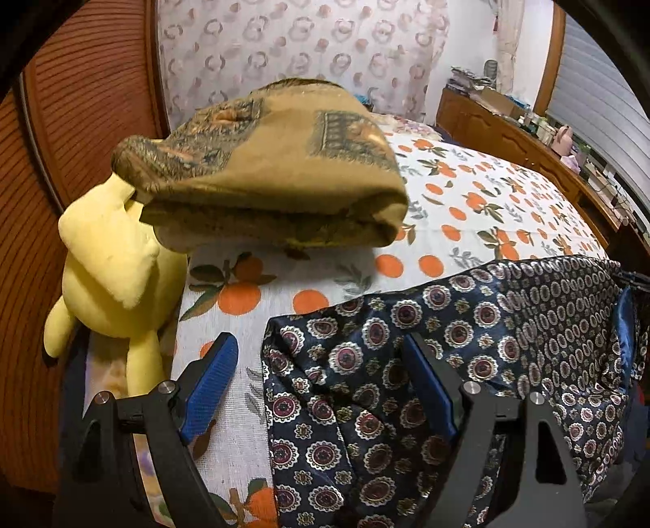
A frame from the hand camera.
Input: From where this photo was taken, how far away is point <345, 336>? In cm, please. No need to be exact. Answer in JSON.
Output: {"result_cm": 12}
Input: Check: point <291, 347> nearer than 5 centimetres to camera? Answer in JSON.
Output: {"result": false}
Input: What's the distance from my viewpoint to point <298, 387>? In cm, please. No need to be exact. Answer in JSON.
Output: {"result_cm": 11}
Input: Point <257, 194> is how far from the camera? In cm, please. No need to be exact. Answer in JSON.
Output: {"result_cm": 13}
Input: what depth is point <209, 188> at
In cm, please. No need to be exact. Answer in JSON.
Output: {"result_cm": 12}
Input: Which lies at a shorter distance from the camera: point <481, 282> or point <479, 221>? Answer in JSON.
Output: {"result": "point <481, 282>"}
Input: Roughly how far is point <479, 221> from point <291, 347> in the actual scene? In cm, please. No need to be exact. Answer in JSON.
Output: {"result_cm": 21}
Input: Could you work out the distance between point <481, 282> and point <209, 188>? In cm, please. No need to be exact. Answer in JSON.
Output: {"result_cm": 17}
